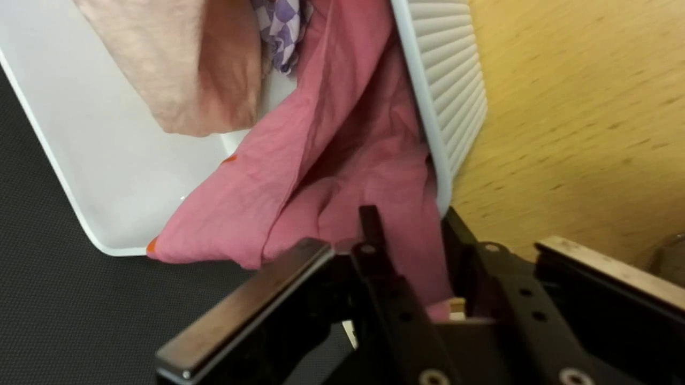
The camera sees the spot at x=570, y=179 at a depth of 11.8 inches.
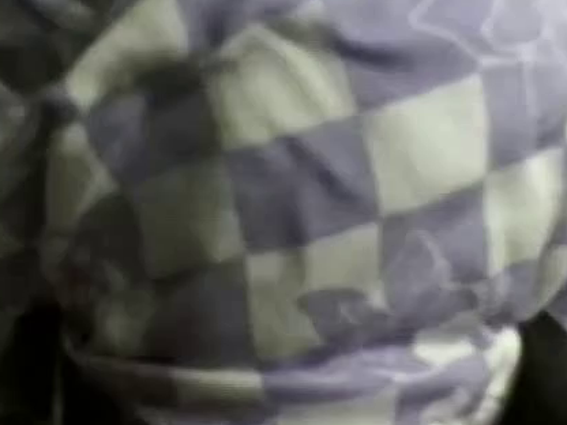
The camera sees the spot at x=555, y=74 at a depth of 5.1 inches.
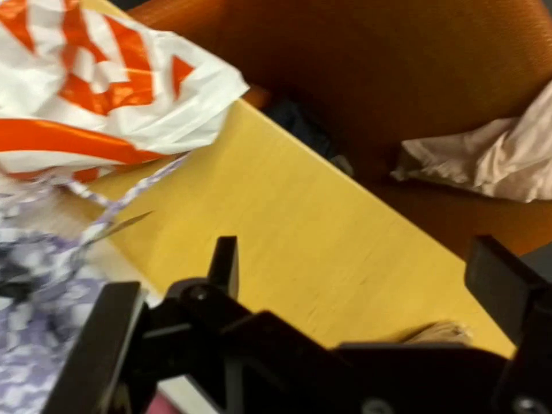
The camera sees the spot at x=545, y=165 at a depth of 19.9 inches.
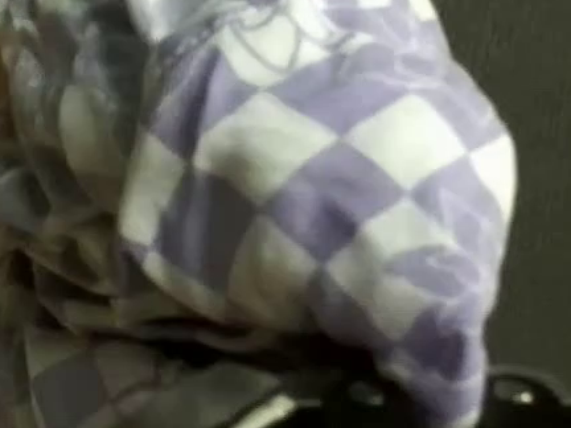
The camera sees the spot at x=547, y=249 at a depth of 65.9 inches.
